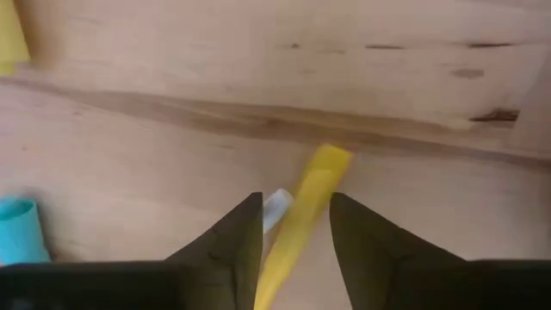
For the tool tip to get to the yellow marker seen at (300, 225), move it 1 mm right, 11 mm down and 2 mm forward.
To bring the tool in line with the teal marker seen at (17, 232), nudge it left.
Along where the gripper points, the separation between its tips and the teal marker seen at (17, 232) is 6 mm.
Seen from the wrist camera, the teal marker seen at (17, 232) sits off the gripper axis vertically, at 18 mm down.
